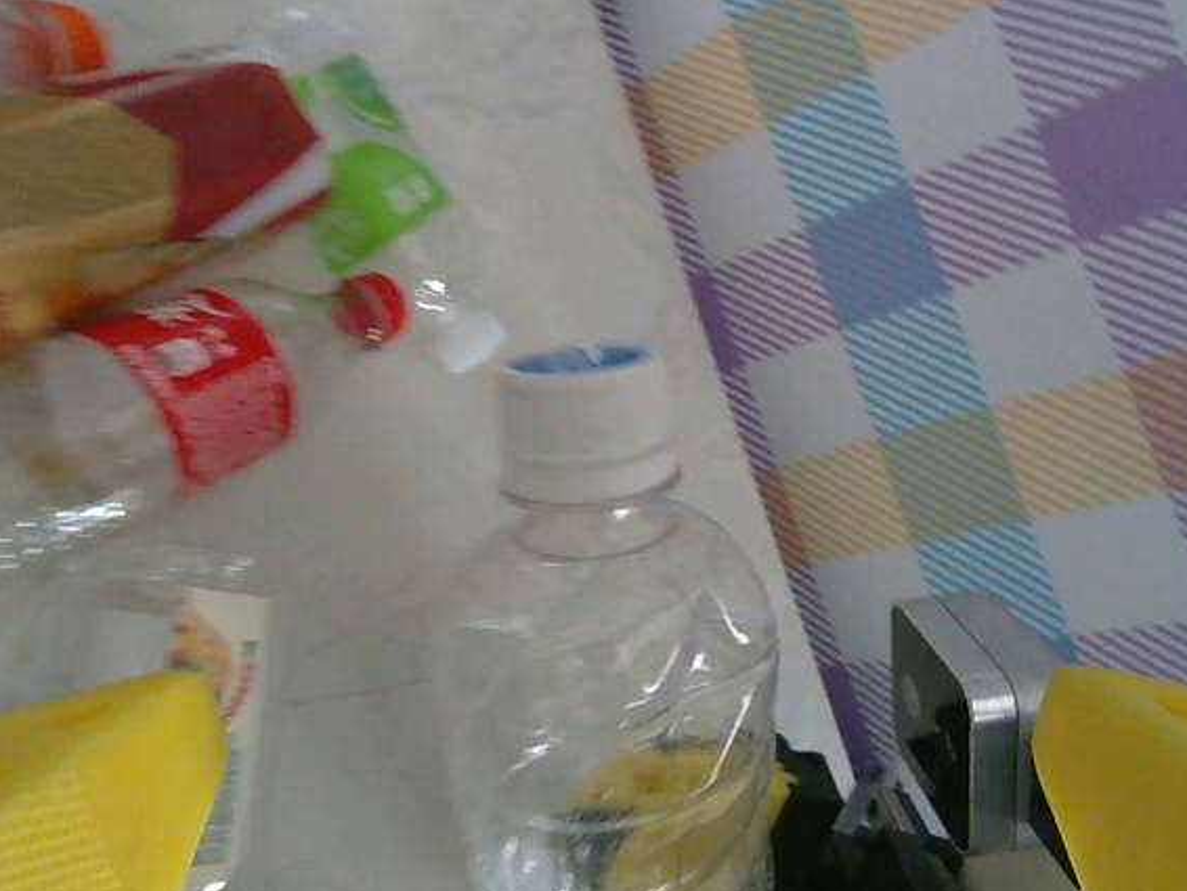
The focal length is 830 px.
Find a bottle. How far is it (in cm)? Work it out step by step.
Location: (168, 395)
Edge pixels: (124, 314), (204, 487)
Size in pixels = √((204 − 124)² + (487 − 314)²) = 191 px
Physical size ≈ 5.7 cm
Depth = focal length × physical size ÷ size in pixels = 830 × 5.7 ÷ 191 = 24.8 cm
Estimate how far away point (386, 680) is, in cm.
33.5
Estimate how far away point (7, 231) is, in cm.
21.4
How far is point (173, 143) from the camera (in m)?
0.257
